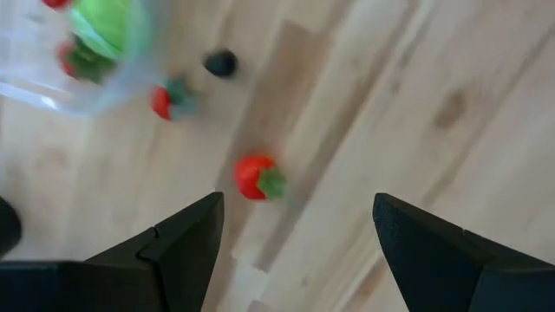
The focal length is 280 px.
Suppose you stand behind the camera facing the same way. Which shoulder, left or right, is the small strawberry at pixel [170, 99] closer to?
left

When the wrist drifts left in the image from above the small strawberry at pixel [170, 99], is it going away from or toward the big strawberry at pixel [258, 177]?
away from

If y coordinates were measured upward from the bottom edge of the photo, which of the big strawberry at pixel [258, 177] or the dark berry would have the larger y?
the dark berry

